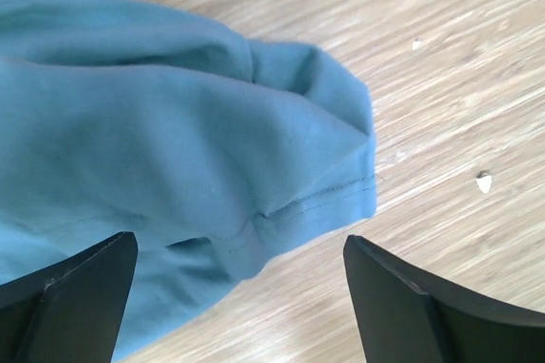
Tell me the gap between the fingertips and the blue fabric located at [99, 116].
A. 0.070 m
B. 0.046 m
A
